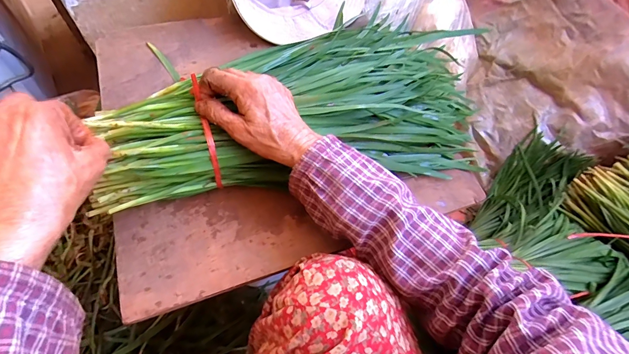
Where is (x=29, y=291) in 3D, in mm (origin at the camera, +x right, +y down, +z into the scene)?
(-165, 66, 190)

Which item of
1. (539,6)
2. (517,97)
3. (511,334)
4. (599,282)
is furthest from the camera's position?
(539,6)

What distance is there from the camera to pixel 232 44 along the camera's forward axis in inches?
20.65

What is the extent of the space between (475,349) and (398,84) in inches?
12.04

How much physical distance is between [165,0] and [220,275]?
0.523 m

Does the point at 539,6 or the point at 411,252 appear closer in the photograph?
the point at 411,252

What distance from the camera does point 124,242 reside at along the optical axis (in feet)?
1.138

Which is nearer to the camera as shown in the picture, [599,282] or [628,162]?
[599,282]

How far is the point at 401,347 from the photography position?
26.8cm

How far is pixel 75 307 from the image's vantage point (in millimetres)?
231

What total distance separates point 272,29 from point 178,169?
315mm

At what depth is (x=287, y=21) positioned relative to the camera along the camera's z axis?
22.00 inches

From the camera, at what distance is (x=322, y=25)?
0.573m

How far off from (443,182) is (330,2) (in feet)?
1.292

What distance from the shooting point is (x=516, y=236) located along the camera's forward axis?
0.661m

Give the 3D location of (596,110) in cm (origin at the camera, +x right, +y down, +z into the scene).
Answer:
(68.8, -16.3, 80.4)

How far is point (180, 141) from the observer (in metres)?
0.329

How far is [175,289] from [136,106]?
0.633ft

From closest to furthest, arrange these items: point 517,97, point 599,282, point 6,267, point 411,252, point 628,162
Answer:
point 6,267
point 411,252
point 599,282
point 628,162
point 517,97

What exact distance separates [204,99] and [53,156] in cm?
14.3

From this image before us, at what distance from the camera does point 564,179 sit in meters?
0.797

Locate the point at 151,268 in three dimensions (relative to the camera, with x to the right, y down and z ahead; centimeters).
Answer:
(-16.7, 9.4, 33.8)

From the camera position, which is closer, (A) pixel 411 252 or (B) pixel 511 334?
(B) pixel 511 334
